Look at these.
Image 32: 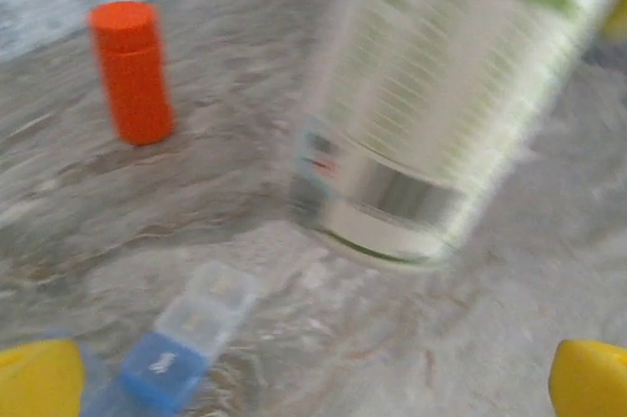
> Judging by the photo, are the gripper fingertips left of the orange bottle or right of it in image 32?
Right
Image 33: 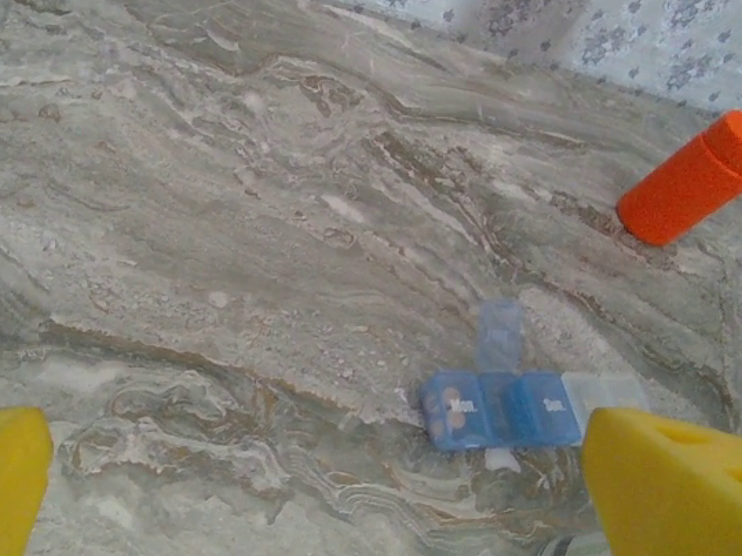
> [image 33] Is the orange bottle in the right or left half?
Right
